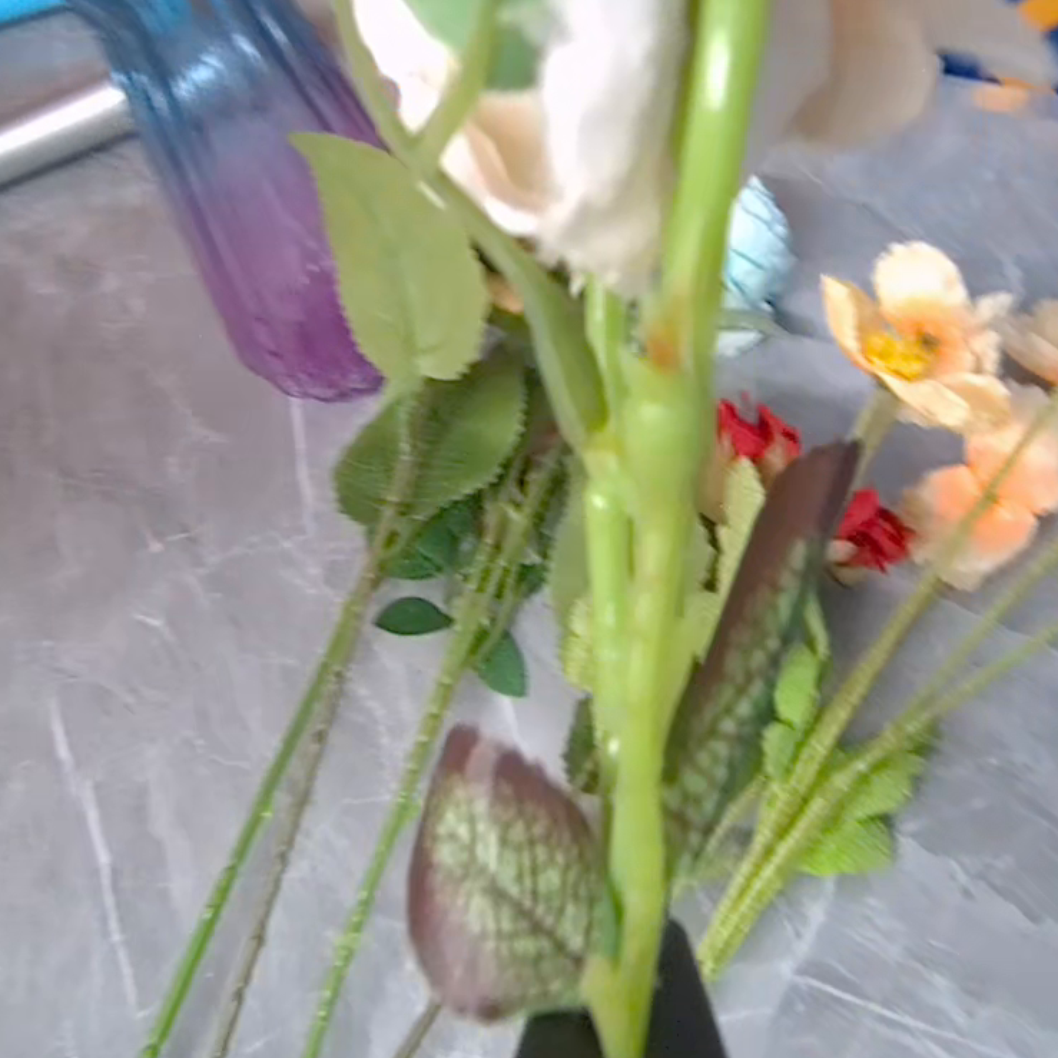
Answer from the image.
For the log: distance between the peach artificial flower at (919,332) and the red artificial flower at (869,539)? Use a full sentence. The red artificial flower at (869,539) lies at a distance from the peach artificial flower at (919,332) of about 6.6 cm.
